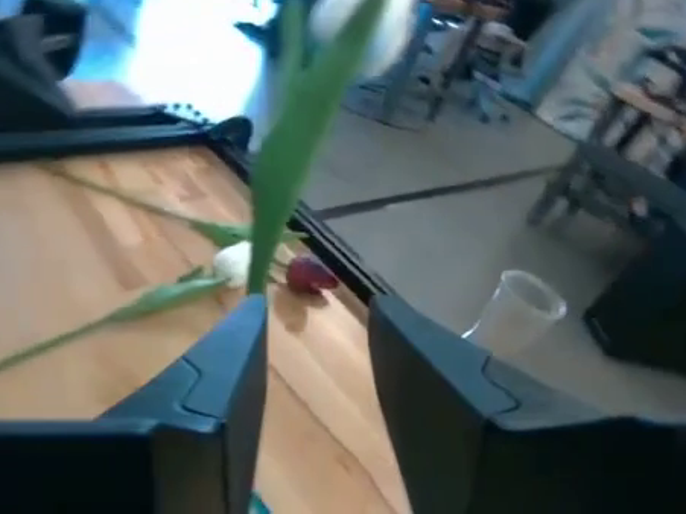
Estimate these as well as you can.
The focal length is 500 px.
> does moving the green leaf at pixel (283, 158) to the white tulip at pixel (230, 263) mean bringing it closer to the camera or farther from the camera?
Farther
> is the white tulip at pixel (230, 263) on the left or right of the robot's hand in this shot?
Left
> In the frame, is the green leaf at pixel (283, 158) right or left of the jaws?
Left
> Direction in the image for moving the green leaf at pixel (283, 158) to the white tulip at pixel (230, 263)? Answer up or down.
Down
